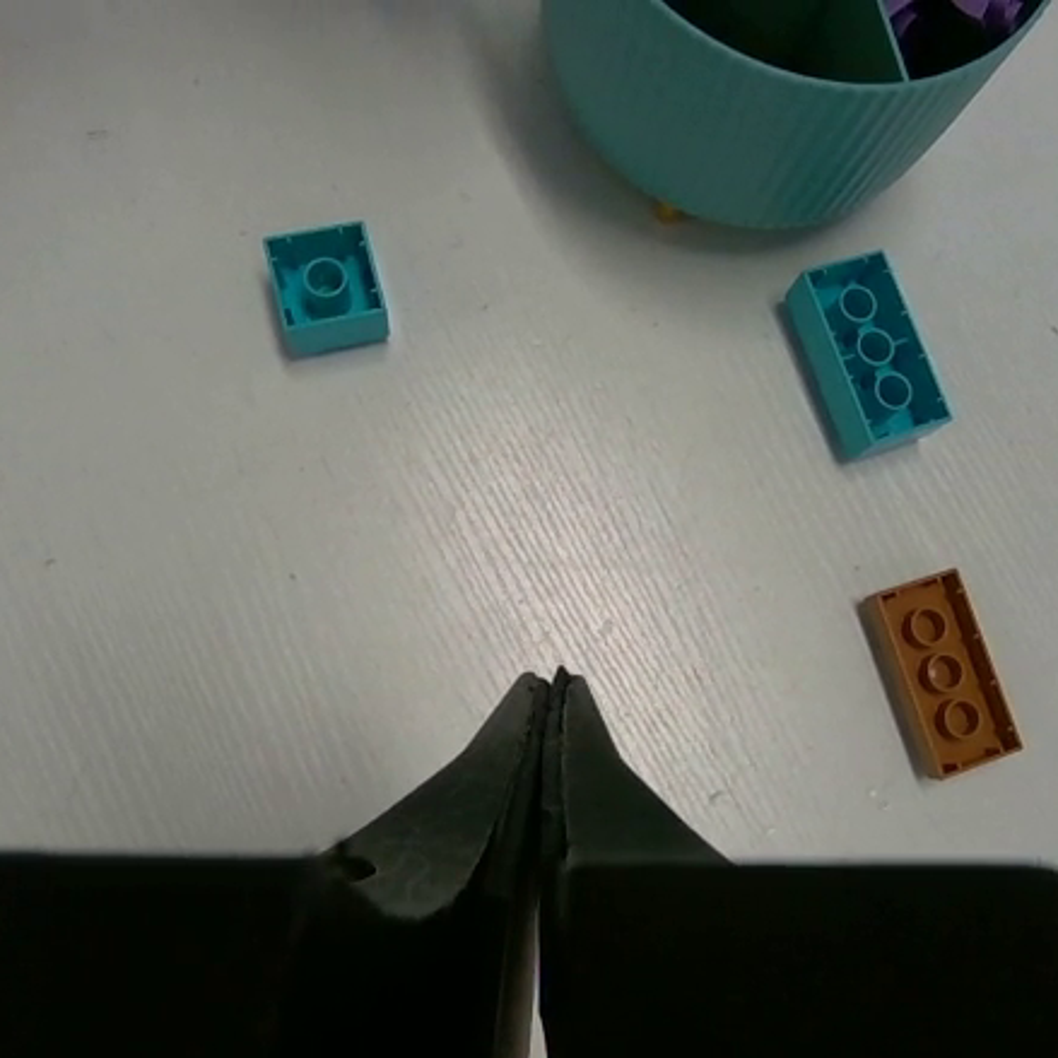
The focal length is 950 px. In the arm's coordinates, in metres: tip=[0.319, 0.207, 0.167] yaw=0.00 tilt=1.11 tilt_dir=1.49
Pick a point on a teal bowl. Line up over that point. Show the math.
Teal bowl: pixel (731, 138)
Where the gripper would land: (489, 747)
Gap right in the picture ≈ 0.059 m
Gap up in the picture ≈ 0.171 m
Picture right, in the arm's axes = (cos(yaw), sin(yaw)) = (cos(0.00), sin(0.00)) = (1.000, 0.000)
Picture up, in the arm's axes = (-sin(yaw), cos(yaw)) = (0.000, 1.000)
Move = gap right × picture right + gap up × picture up = 0.059 × (1.000, 0.000) + 0.171 × (0.000, 1.000) = (0.059, 0.171) m
Target = tip + move = (0.319, 0.207) + (0.059, 0.171) = (0.378, 0.378) m
Length of the move = √(0.059² + 0.171²) = 0.181 m
Lined up before the move (within 0.02 m)? 0.181 ≥ 0.02, so no
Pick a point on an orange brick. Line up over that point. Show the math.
Orange brick: pixel (936, 656)
Where the gripper would land: (489, 747)
Gap right in the picture ≈ 0.145 m
Gap up in the picture ≈ 0.031 m
Picture right, in the arm's axes = (cos(yaw), sin(yaw)) = (cos(0.00), sin(0.00)) = (1.000, 0.000)
Picture up, in the arm's axes = (-sin(yaw), cos(yaw)) = (0.000, 1.000)
Move = gap right × picture right + gap up × picture up = 0.145 × (1.000, 0.000) + 0.031 × (0.000, 1.000) = (0.145, 0.031) m
Target = tip + move = (0.319, 0.207) + (0.145, 0.031) = (0.464, 0.238) m
Length of the move = √(0.145² + 0.031²) = 0.148 m
Lined up before the move (within 0.02 m)? 0.148 ≥ 0.02, so no
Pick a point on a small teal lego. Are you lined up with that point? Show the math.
Small teal lego: pixel (871, 367)
Where the gripper would land: (489, 747)
Gap right in the picture ≈ 0.122 m
Gap up in the picture ≈ 0.127 m
Picture right, in the arm's axes = (cos(yaw), sin(yaw)) = (cos(0.00), sin(0.00)) = (1.000, 0.000)
Picture up, in the arm's axes = (-sin(yaw), cos(yaw)) = (0.000, 1.000)
Move = gap right × picture right + gap up × picture up = 0.122 × (1.000, 0.000) + 0.127 × (0.000, 1.000) = (0.122, 0.127) m
Target = tip + move = (0.319, 0.207) + (0.122, 0.127) = (0.441, 0.334) m
Length of the move = √(0.122² + 0.127²) = 0.176 m
Lined up (within 0.02 m)? 0.176 ≥ 0.02, so no
